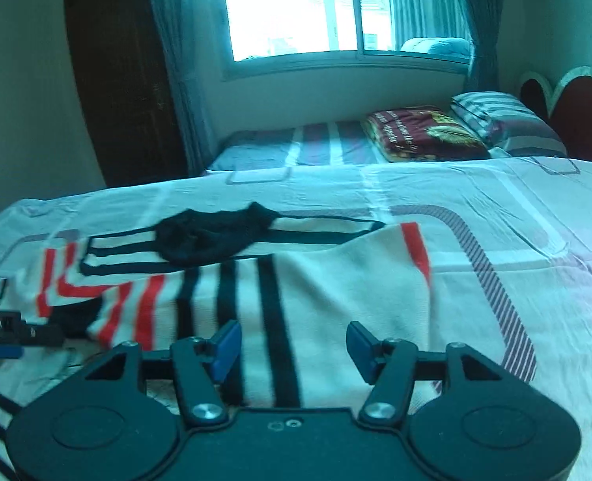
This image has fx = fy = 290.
Depth comparison of the spot at pixel 127,181 and the spot at pixel 348,389: the farther is the spot at pixel 127,181.
Relative to the camera, the spot at pixel 303,161 sits at a depth of 1.27 meters.
The spot at pixel 223,169 lies at a distance from the spot at pixel 303,161 of about 0.36 meters.
The distance from the camera to the spot at pixel 228,103 is 1.69 meters.
The spot at pixel 223,169 appears at a camera distance of 1.26 meters.
Depth-wise, of the spot at pixel 342,111 and the spot at pixel 253,247, the nearer is the spot at pixel 253,247.
Measured point to point, the spot at pixel 127,181 and the spot at pixel 348,389 are 2.42 meters apart.
